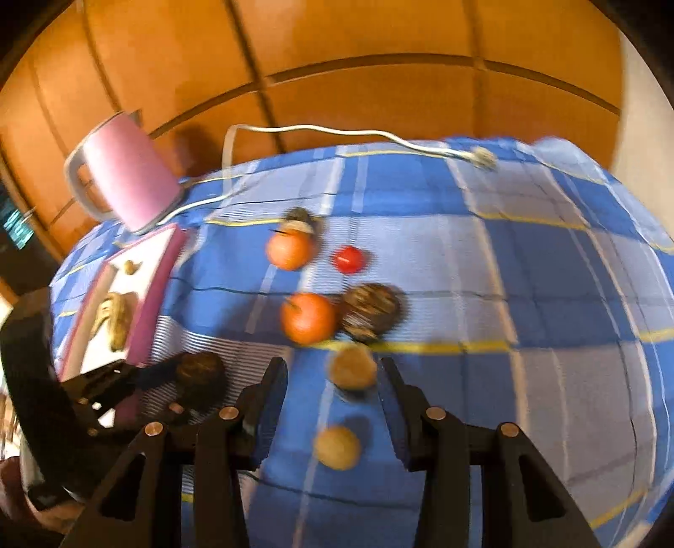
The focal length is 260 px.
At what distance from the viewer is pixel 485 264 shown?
0.20 m

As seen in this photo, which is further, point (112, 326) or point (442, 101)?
point (442, 101)

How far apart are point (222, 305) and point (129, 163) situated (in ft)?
1.14

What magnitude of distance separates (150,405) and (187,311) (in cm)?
10.3

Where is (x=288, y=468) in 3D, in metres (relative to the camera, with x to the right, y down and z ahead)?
(-0.027, 0.111, 0.136)

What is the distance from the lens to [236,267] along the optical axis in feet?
0.87

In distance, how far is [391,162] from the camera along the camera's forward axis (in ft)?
1.10

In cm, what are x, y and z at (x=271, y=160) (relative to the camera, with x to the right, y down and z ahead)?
(-11.3, -24.9, 43.0)

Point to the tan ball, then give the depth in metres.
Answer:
(337,447), 0.126 metres

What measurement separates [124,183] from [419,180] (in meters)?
0.48

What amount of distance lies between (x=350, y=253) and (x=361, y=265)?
0.045 feet

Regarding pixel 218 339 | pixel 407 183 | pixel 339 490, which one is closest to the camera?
pixel 339 490

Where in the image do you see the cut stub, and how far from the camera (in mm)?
(351,366), 153 mm

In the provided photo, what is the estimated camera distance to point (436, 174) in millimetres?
302

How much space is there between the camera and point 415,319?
0.619ft

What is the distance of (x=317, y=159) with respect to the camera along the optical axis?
383 millimetres

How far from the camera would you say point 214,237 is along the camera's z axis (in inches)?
12.02

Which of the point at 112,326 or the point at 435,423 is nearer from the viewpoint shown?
the point at 435,423

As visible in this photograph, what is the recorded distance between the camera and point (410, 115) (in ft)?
1.17
